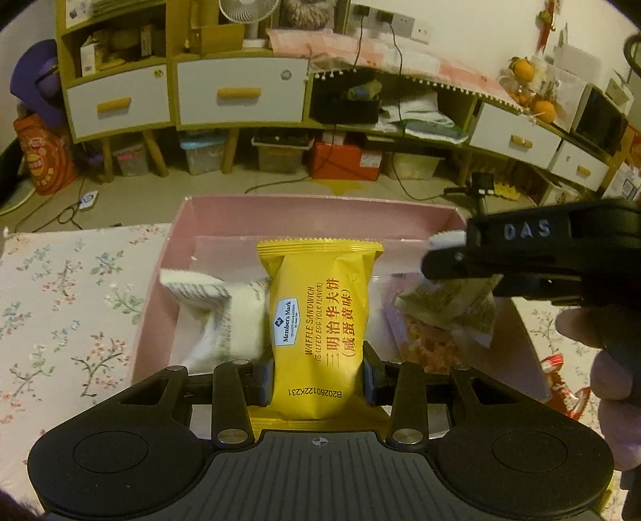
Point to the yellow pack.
(318,316)

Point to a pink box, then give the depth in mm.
(321,207), 254 mm

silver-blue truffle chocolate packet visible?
No.

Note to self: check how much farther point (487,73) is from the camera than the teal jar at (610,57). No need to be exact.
Teal jar not found.

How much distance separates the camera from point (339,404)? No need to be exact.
111 mm.

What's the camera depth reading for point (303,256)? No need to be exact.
152 mm.

